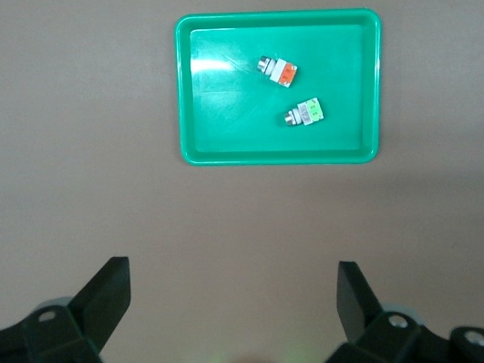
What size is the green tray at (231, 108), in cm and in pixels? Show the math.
Real size: about 33.6 cm
Edge pixels: (178, 88), (379, 86)
Size in the image = sqrt((379 - 178)^2 + (88 - 86)^2) = 201 px
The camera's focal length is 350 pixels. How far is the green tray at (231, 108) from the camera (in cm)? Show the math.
Depth = focal length * real size / size in the image = 350 * 33.6 / 201 = 58.5 cm
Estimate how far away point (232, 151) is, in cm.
63.4
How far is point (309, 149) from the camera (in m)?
0.63
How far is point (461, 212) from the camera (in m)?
0.64
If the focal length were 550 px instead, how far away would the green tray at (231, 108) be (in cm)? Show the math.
Depth = focal length * real size / size in the image = 550 * 33.6 / 201 = 91.9 cm
